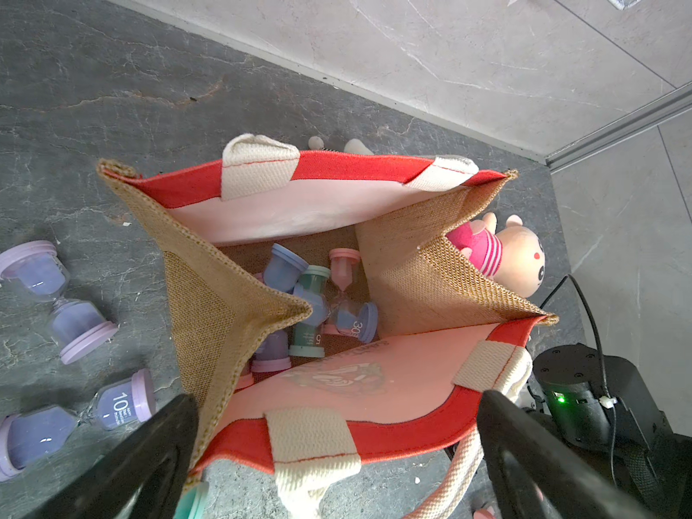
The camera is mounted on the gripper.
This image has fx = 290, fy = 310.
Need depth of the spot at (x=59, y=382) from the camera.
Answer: About 26.3cm
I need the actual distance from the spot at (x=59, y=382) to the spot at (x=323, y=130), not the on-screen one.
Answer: About 41.6cm
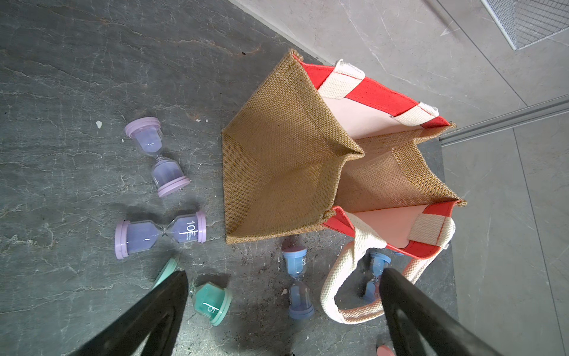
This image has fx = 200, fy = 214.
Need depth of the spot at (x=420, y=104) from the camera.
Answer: About 22.4cm
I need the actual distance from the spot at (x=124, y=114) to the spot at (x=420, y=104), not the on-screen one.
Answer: About 39.6cm
